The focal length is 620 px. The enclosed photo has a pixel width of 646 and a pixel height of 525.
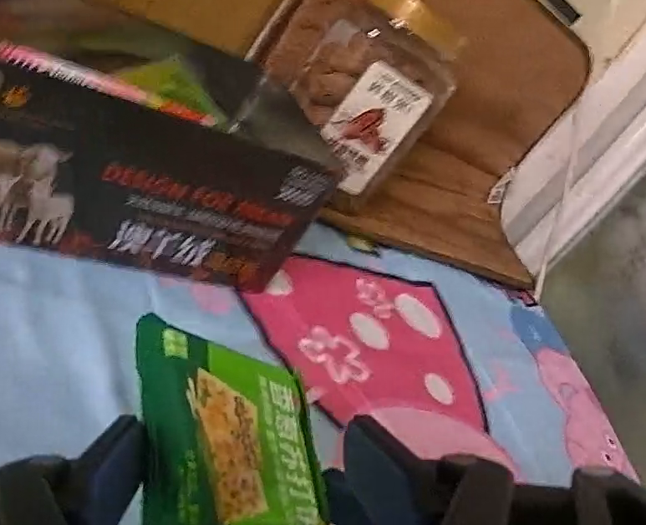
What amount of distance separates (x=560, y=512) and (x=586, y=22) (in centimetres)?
64.2

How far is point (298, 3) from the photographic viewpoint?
1.524 ft

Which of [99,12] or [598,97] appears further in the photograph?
[598,97]

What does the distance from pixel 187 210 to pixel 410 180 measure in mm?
384

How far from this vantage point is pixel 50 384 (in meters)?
0.21

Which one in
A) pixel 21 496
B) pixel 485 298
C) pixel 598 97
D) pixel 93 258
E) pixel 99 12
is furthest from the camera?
pixel 598 97

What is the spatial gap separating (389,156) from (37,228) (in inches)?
11.14

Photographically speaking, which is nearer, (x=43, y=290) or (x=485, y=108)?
(x=43, y=290)

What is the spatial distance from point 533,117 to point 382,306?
36.9cm

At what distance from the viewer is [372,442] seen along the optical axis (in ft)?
0.41

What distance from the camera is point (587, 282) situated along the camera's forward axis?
676mm

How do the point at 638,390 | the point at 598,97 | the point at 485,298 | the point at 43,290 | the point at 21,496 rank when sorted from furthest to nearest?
the point at 598,97 → the point at 638,390 → the point at 485,298 → the point at 43,290 → the point at 21,496

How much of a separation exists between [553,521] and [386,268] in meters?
0.37

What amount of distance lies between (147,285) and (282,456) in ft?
0.49

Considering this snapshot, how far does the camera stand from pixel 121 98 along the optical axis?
0.23 metres

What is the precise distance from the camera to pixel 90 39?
11.92 inches

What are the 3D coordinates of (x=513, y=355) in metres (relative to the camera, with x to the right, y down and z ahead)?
(0.156, 0.074, 0.488)

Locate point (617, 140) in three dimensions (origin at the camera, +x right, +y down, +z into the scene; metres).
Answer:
(0.342, -0.141, 0.655)

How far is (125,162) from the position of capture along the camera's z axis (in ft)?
0.80

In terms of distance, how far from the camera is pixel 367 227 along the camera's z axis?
0.48 meters

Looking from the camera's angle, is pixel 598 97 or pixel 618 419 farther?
pixel 598 97

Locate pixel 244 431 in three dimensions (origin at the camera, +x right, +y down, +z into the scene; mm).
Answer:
(-20, 44, 157)

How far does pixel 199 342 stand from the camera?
0.538 feet
